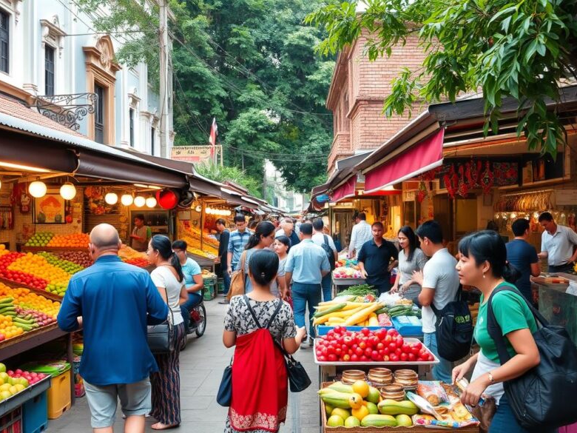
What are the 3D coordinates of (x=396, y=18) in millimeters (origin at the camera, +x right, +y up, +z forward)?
(1433, 2609, 6982)

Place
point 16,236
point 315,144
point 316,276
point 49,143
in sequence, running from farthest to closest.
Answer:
point 315,144 > point 16,236 > point 316,276 > point 49,143

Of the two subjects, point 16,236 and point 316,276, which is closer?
point 316,276

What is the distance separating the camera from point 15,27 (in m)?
13.5

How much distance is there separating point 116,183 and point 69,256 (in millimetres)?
1972

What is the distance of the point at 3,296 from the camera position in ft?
23.8

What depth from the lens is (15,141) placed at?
4.61m

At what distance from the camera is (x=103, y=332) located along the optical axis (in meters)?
4.17

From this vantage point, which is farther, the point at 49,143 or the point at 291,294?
the point at 291,294

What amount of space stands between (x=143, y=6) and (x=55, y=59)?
486cm

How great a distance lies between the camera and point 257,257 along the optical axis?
4.11 meters

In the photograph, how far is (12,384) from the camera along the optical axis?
17.0 ft

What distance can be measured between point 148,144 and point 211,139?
5.86 m

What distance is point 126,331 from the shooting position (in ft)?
13.8

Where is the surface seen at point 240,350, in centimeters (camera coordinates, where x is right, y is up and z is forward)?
(-36, -101, 401)

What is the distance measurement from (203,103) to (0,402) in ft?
109

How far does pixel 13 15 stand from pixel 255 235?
990 centimetres

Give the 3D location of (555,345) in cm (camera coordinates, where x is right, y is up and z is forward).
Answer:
(138, -66, 270)

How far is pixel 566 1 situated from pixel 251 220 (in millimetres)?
25902

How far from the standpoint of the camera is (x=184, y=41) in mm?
33372

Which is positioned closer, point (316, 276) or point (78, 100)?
point (316, 276)

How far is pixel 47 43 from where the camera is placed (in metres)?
15.4

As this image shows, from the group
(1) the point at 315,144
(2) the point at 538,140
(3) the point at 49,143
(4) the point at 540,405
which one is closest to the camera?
(4) the point at 540,405
